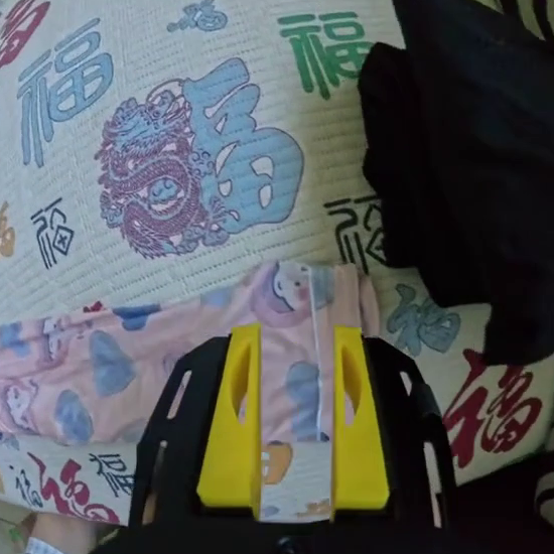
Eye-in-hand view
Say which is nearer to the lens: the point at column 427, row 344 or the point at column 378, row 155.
the point at column 378, row 155
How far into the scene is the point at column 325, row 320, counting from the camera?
approximately 23.1 centimeters
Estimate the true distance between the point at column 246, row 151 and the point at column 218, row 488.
approximately 22.1 centimeters
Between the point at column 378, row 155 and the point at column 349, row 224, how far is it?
approximately 5.9 centimeters
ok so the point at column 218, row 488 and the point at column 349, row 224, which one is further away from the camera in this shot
the point at column 349, row 224
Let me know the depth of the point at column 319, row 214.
approximately 22.3 centimeters
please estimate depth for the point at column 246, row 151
approximately 21.7 centimeters
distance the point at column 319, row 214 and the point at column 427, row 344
approximately 15.4 centimeters
